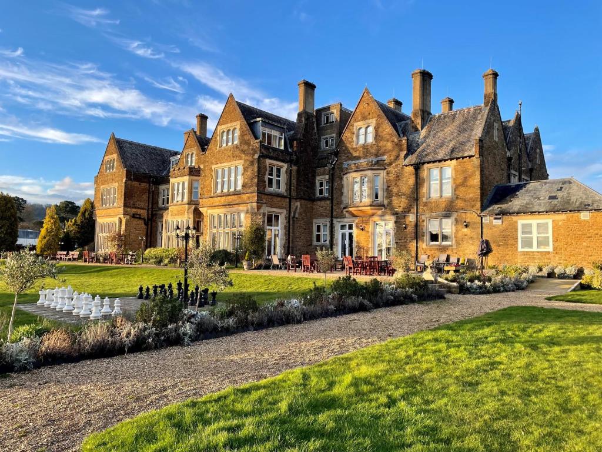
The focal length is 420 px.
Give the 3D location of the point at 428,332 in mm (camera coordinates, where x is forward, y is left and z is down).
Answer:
(8742, -2649, 2211)

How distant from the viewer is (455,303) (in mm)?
13922

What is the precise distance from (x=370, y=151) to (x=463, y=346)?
2274 cm

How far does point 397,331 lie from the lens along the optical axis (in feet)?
30.6

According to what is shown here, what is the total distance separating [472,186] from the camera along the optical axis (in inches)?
947

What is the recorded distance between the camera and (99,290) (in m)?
18.4

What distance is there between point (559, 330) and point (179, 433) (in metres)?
8.15

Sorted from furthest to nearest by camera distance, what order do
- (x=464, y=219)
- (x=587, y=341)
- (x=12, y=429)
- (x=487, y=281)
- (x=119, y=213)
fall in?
(x=119, y=213)
(x=464, y=219)
(x=487, y=281)
(x=587, y=341)
(x=12, y=429)

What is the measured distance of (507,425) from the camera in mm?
4254

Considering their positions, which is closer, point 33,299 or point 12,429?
point 12,429

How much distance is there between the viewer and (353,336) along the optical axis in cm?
870

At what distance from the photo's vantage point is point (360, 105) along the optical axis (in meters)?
29.7

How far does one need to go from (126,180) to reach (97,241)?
762 centimetres

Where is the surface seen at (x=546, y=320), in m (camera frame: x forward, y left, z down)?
(10.10, -5.88, 2.26)

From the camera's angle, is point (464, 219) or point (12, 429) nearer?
point (12, 429)

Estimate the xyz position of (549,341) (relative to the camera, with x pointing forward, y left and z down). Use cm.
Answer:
(790, -465, 215)

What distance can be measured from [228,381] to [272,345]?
94.0 inches

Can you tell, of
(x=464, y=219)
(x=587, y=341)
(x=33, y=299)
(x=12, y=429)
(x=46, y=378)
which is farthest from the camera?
(x=464, y=219)

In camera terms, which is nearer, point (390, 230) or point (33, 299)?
point (33, 299)

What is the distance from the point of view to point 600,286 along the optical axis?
56.7 feet

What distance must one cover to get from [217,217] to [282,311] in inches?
865

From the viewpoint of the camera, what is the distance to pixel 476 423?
430 centimetres

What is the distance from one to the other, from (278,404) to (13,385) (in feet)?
12.1
